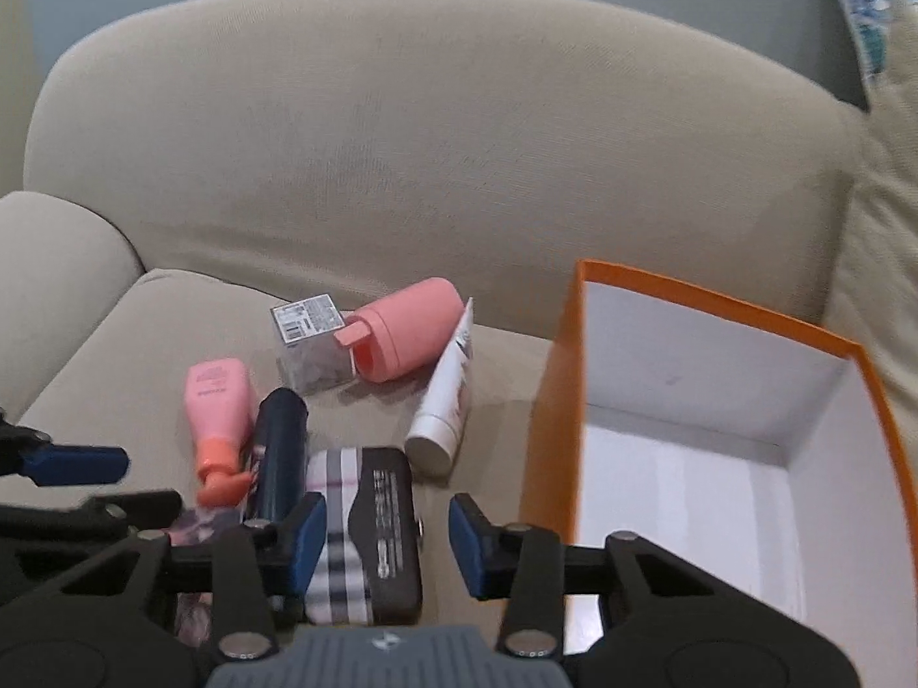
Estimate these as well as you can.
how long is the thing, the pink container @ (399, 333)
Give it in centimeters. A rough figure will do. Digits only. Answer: 8
